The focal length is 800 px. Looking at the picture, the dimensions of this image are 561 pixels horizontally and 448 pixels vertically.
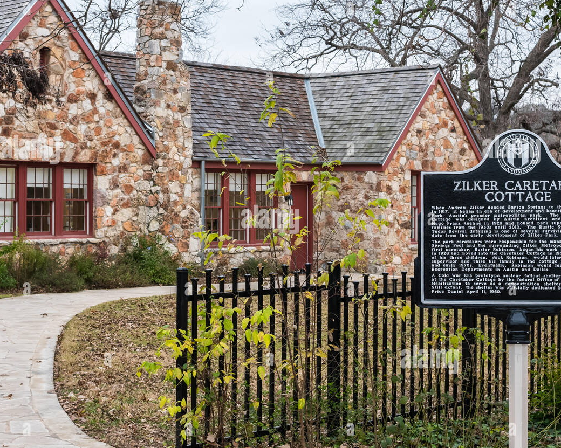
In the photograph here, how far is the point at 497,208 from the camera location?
5.47 meters

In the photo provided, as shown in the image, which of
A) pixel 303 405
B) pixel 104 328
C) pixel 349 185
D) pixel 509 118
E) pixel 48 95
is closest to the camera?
pixel 303 405

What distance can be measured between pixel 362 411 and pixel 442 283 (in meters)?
1.80

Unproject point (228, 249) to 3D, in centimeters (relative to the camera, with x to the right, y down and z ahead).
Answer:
(-40, 20, 612)

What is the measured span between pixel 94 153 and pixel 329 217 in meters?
6.94

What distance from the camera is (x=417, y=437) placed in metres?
6.44

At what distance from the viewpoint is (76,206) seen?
56.7ft

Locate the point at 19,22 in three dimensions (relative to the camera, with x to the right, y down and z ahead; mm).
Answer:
(-5157, -3968, 15738)

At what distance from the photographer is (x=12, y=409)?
729 centimetres

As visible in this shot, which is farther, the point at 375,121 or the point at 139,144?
the point at 375,121

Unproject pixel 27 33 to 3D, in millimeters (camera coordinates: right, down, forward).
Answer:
(-5068, -3828, 15993)

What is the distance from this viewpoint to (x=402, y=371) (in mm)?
6804

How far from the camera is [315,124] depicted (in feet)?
76.4

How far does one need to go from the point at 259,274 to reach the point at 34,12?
12.0 metres

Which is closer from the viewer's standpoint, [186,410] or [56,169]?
[186,410]

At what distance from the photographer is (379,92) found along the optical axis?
2288 cm

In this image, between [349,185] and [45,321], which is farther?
[349,185]

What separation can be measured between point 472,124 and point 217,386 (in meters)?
24.8

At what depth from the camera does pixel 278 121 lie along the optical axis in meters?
21.1

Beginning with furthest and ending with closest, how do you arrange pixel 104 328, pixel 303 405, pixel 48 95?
pixel 48 95, pixel 104 328, pixel 303 405

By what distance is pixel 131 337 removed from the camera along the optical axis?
11070 mm

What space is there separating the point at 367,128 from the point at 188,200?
5812mm

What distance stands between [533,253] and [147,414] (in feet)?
13.3
